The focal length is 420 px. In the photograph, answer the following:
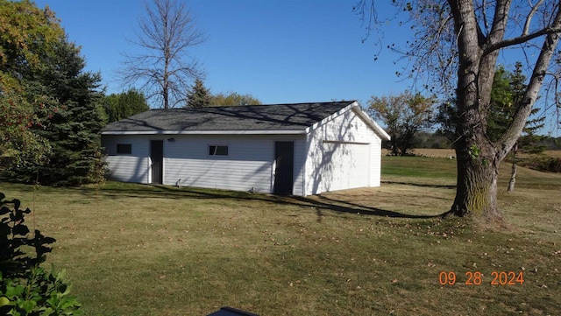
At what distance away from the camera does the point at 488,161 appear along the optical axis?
30.5ft

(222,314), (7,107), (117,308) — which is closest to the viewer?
(222,314)

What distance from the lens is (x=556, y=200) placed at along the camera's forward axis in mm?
16469

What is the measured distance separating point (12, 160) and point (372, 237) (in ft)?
46.1

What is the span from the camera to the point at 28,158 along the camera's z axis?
16328 millimetres

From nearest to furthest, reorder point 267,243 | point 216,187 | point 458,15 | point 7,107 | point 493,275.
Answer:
point 493,275
point 267,243
point 458,15
point 7,107
point 216,187

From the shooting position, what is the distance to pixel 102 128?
805 inches

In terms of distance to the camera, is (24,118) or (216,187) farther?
(216,187)

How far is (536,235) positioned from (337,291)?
5937 millimetres

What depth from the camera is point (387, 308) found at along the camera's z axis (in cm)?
482

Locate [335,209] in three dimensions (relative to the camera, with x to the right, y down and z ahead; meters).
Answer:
(1.62, 1.53, 12.59)

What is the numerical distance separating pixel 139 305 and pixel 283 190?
12.0 meters

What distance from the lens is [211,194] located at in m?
15.9

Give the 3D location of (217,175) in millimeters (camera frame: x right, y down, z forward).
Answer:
(-2628, 735, 17812)

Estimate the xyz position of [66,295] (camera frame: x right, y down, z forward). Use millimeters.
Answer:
(-1107, 711, 2193)

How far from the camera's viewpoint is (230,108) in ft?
70.9

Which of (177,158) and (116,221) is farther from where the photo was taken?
(177,158)

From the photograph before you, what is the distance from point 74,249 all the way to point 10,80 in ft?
79.2

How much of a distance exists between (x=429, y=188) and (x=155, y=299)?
61.0 ft

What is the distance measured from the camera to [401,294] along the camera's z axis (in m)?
5.31

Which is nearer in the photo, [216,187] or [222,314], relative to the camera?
[222,314]

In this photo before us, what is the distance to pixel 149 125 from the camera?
20.5m

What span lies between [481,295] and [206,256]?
4098 mm
